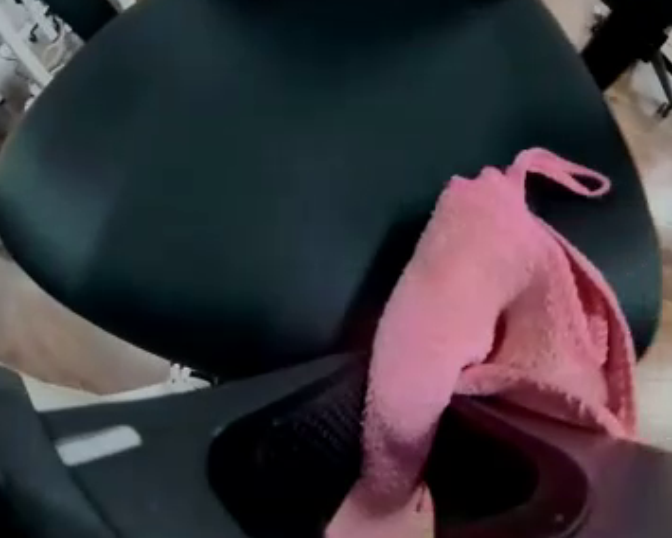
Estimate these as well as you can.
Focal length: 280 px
(1) i need the depth for the surface at (423, 404)
(in centimetres)
Solution: 8.1 centimeters
(2) Can the camera see the cloth right now?
Solution: yes
(3) At what distance from the camera does the surface at (585, 232) appear? (in centimetres)
Solution: 8.8 centimeters
